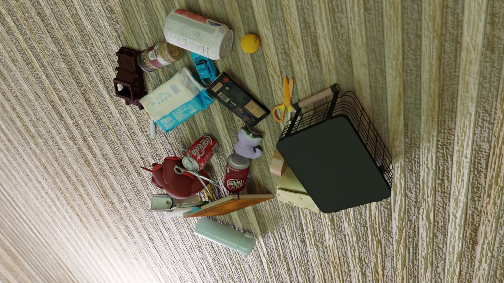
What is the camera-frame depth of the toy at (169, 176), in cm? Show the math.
Opposite edges: (140, 167), (203, 187)
True span parallel to the image plane ≈ 20.1 cm
Span in pixels = √((203 - 140)² + (187 - 167)²) = 66 px
Focal length ≈ 360 px
Depth = focal length × true span / span in pixels = 360 × 20.1 / 66 = 109.6 cm
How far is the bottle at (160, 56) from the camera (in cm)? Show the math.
Opposite edges: (139, 66), (180, 47)
True span parallel to the image plane ≈ 11.0 cm
Span in pixels = √((180 - 139)² + (66 - 47)²) = 45 px
Depth = focal length × true span / span in pixels = 360 × 11.0 / 45 = 88.0 cm
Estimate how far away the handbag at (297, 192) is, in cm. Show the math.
Opposite edges: (286, 168), (317, 212)
True span parallel to the image plane ≈ 14.0 cm
Span in pixels = √((317 - 286)² + (212 - 168)²) = 54 px
Depth = focal length × true span / span in pixels = 360 × 14.0 / 54 = 93.3 cm
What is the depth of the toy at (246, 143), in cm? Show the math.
Opposite edges: (247, 128), (247, 158)
True span parallel to the image plane ≈ 7.8 cm
Span in pixels = 158 - 128 = 30 px
Depth = focal length × true span / span in pixels = 360 × 7.8 / 30 = 93.6 cm
